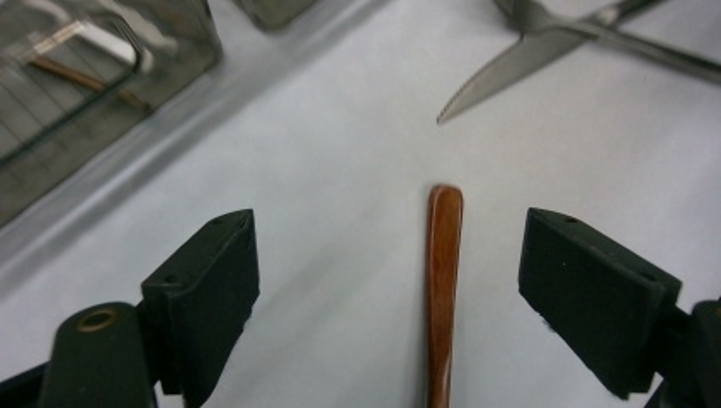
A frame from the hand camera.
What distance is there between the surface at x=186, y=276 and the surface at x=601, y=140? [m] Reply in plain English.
My estimate is 0.212 meters.
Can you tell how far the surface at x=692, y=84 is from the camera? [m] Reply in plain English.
Around 0.213 meters.
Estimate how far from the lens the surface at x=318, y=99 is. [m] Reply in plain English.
Maybe 0.178 meters.
